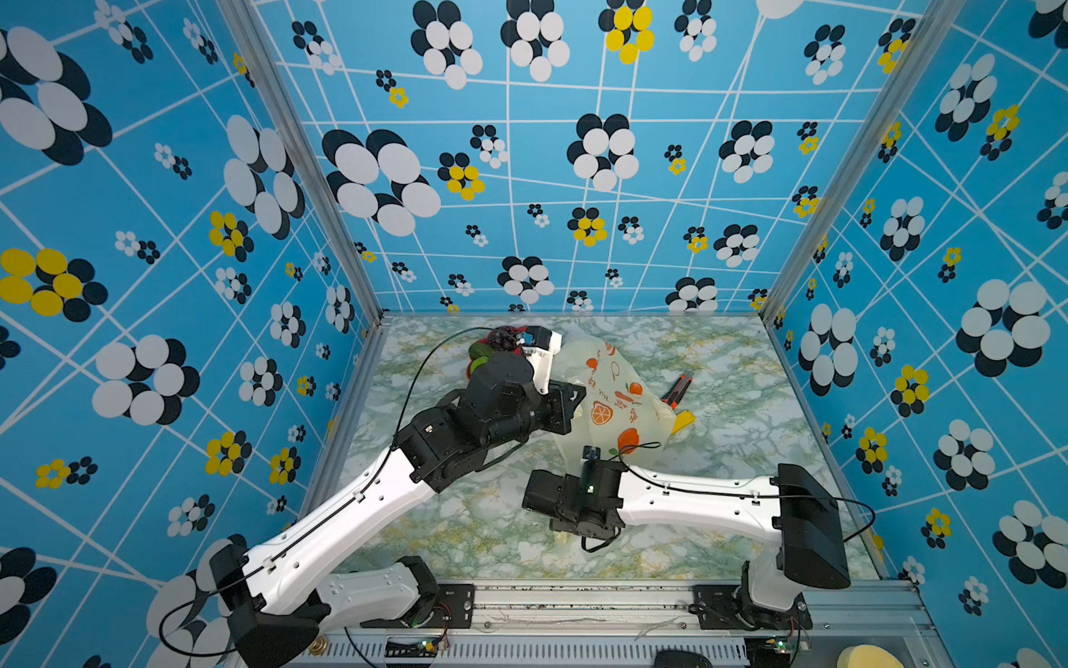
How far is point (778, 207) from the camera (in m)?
1.00
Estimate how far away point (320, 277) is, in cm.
99.3
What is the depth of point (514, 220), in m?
1.04
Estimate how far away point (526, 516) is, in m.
0.86
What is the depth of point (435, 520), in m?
0.85
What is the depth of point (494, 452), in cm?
95.5
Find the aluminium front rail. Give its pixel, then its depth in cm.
(792, 620), 73.1 cm
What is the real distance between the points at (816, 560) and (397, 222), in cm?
104.8
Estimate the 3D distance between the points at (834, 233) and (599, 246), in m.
0.56
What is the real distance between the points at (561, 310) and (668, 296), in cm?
32.6
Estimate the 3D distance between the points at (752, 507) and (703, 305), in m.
0.90
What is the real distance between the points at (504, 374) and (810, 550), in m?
0.35
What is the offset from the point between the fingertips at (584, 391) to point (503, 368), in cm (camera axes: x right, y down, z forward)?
-11.0, -4.4, -17.8
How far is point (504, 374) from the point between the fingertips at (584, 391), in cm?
21.8
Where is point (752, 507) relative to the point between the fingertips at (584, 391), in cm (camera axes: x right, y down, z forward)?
16.3, 10.5, -20.2
